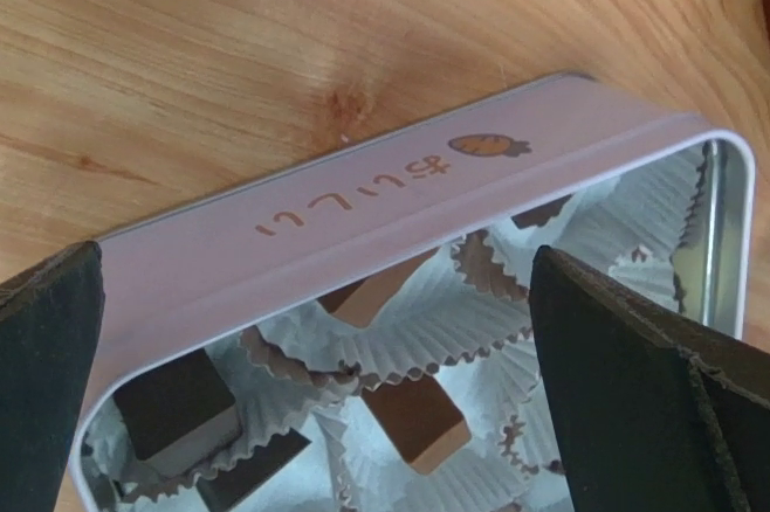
| the chocolate at pixel (176, 402) distance from fingertips | 3 in |
